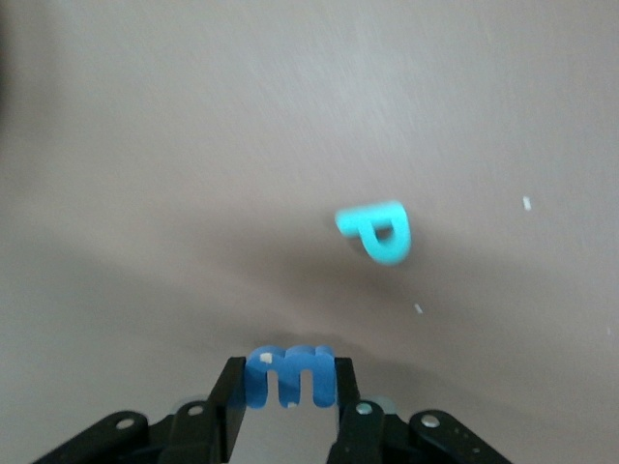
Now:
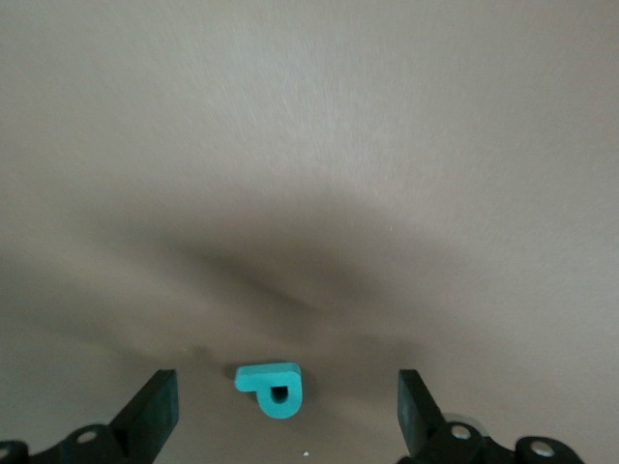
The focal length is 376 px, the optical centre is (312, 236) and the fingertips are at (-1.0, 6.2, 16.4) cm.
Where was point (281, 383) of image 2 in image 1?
[385, 219]
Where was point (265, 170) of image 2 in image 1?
out of view
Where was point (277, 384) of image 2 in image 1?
[380, 222]
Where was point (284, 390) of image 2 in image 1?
[389, 228]
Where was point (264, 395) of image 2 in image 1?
[369, 236]
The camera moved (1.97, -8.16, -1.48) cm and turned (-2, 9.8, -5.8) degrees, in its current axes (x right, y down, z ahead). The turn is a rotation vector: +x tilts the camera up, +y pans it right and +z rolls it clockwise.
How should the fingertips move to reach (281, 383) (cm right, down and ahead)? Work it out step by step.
In image 1: (385, 219)
Lens distortion: small
With the camera's turn undone = (385, 219) rotated by (2, -9.8, 5.8) degrees = (322, 210)
Disparity in y = 210 - 383 = -173 px
Pixels from centre = 210 - 236 = -26 px
Depth = (focal length × move down - pixels from centre × move ahead) / disparity = (376 × (-8.16) - (-26) × (-1.48)) / (-173) = (-3068.16 - 38.48) / (-173) = -3106.64 / (-173) = 18.0 cm
Right of the camera = (x - centre x) × depth / focal length = (281 - 312) × 18.0 / 376 = -1.5 cm
Down from the camera = (y - centre y) × depth / focal length = (383 - 236) × 18.0 / 376 = 7.0 cm
From the fingertips = (right, down, depth) - fingertips = (-1.5, 7.0, 18.0) - (-1.0, 6.2, 16.4) = (-0.5, 0.8, 1.6) cm
Is that point where the fingertips would close? maybe
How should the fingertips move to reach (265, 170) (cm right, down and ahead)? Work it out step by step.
In image 1: out of view, so can't triangulate
Estimated depth ≈ 17.0 cm
Right of the camera = (x - centre x) × depth / focal length = (265 - 312) × 17.0 / 376 = -2.1 cm
Down from the camera = (y - centre y) × depth / focal length = (170 - 236) × 17.0 / 376 = -3.0 cm
From the fingertips = (right, down, depth) - fingertips = (-2.1, -3.0, 17.0) - (-1.0, 6.2, 16.4) = (-1.1, -9.2, 0.6) cm
Is that point where the fingertips would close? no
